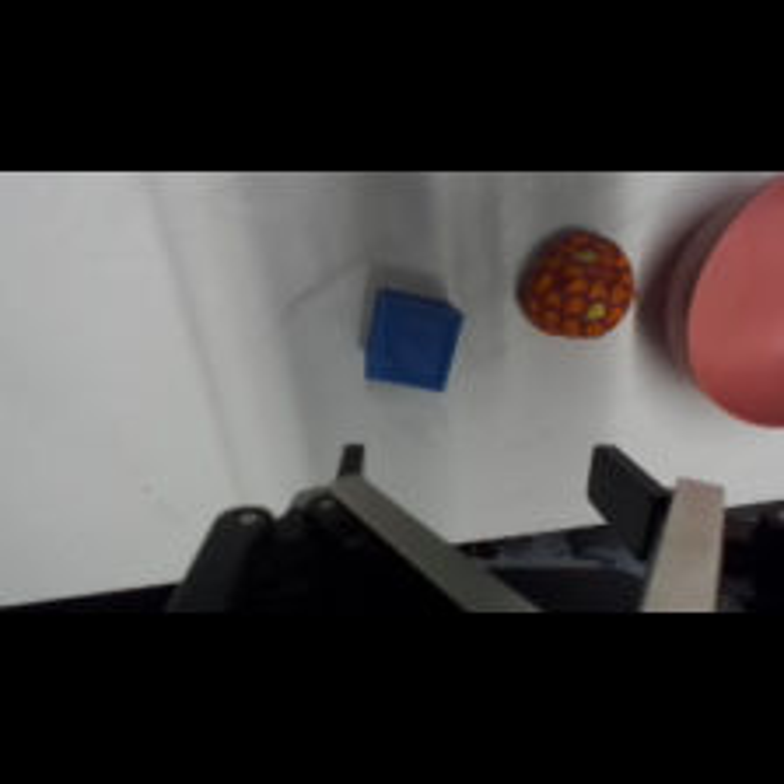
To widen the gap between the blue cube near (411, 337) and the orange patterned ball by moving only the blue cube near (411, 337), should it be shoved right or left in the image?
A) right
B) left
B)
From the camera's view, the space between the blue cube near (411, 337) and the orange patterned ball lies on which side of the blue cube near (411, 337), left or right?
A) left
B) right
B)
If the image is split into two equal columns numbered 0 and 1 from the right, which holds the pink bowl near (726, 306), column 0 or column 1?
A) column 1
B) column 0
B)
